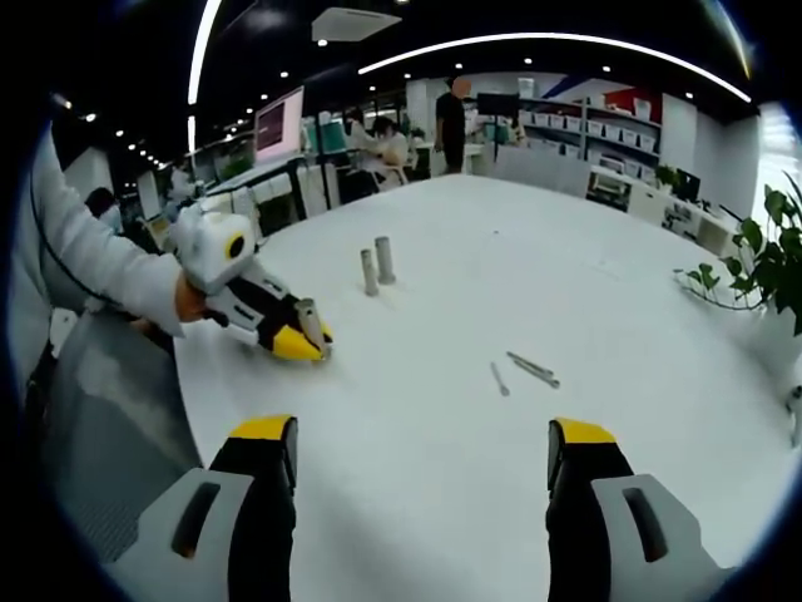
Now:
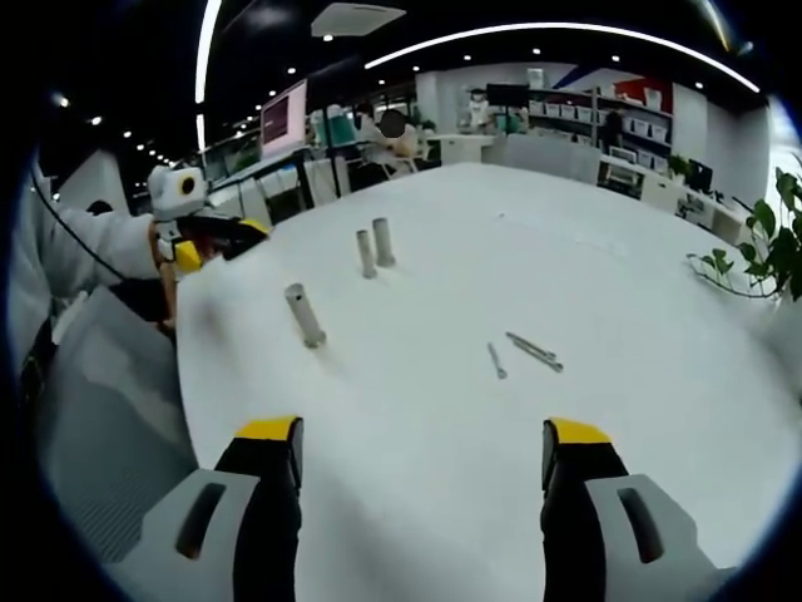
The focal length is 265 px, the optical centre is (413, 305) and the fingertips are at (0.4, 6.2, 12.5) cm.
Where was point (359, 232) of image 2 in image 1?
[362, 251]
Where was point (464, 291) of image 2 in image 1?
[464, 311]
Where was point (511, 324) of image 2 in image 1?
[510, 342]
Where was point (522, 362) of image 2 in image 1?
[522, 380]
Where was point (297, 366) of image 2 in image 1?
[303, 381]
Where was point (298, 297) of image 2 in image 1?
[309, 312]
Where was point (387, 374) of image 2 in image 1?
[395, 391]
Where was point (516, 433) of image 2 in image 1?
[519, 446]
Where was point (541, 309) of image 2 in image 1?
[538, 328]
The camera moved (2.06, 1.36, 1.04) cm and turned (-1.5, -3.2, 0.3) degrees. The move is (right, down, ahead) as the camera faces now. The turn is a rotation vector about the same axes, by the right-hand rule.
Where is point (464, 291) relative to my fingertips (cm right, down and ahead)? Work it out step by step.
Match in image 1: (464, 311)
Lens distortion: small
Without the rotation = (464, 311) rotated by (1.5, 3.2, -0.3) degrees = (480, 304)
Shift in x = 480 − 464 = 16 px
Pixels from centre = 480 − 413 = 67 px
Depth = (focal length × move right − pixels from centre × move ahead) / shift = (265 × 2.06 − 67 × 1.04) / 16 = (545.9 − 69.68) / 16 = 476.22 / 16 = 29.8 cm
Right of the camera = (x − centre x) × depth / focal length = (464 − 413) × 29.8 / 265 = 5.7 cm
Down from the camera = (y − centre y) × depth / focal length = (291 − 305) × 29.8 / 265 = -1.6 cm
From the fingertips = (right, down, depth) − fingertips = (5.7, -1.6, 29.8) − (0.4, 6.2, 12.5) = (5.3, -7.8, 17.3) cm
Between the fingers? no
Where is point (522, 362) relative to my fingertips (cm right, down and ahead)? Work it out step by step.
Match in image 1: (522, 380)
Lens distortion: too large to triangulate
Estimated depth ≈ 20.9 cm
Right of the camera ≈ 9.3 cm
Down from the camera ≈ 4.9 cm
From the fingertips = (right, down, depth) − fingertips = (9.3, 4.9, 20.9) − (0.4, 6.2, 12.5) = (8.9, -1.3, 8.4) cm
Between the fingers? no
